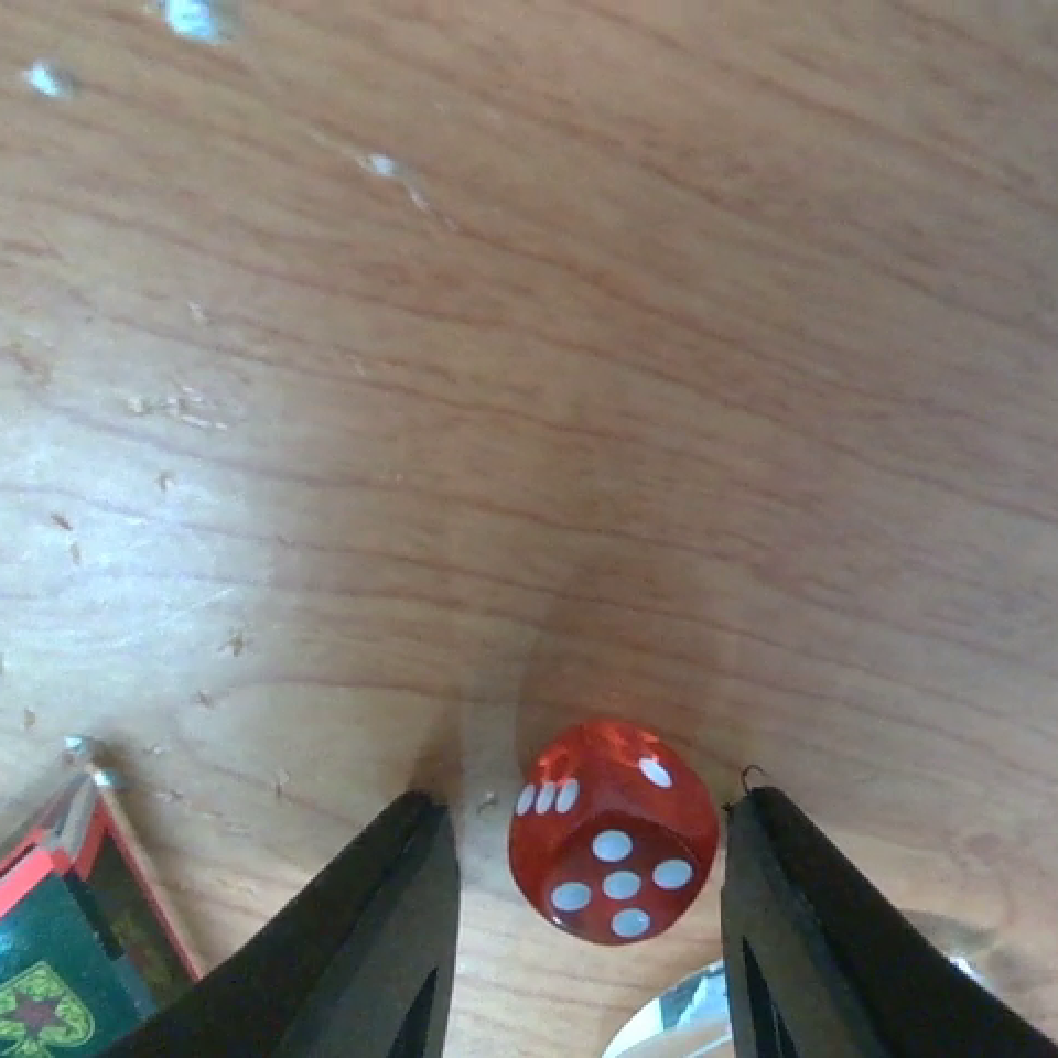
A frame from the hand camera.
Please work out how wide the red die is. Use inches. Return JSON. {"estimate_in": 0.8}
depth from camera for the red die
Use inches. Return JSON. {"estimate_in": 3.1}
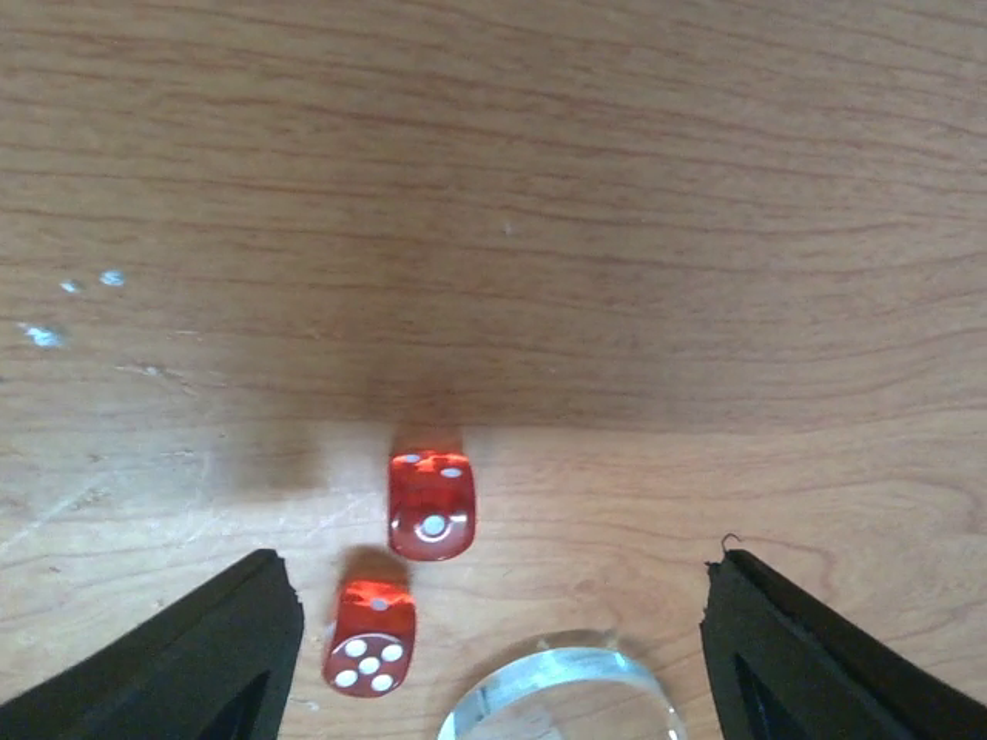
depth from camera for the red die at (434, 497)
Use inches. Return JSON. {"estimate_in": 4.2}
